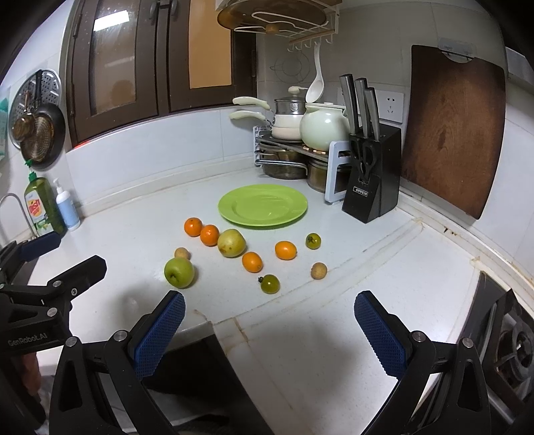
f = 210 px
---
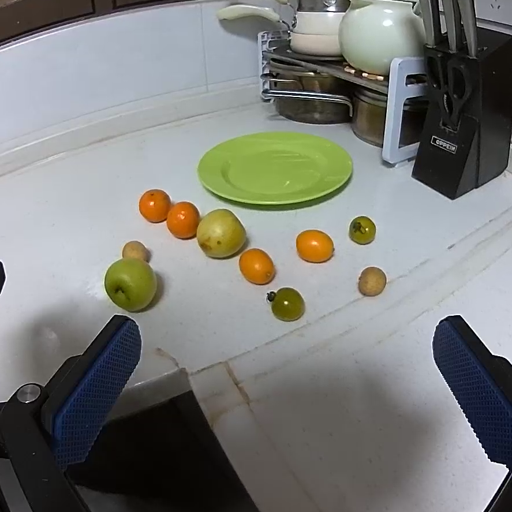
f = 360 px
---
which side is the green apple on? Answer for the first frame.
left
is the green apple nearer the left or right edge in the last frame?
left
